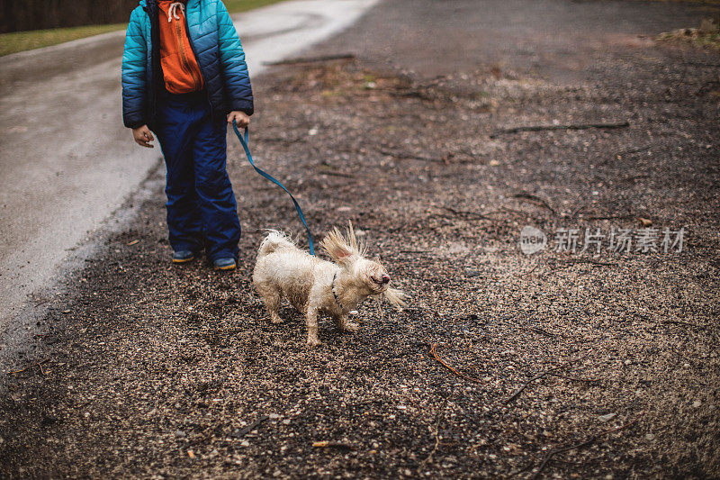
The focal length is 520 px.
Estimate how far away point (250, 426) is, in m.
2.488
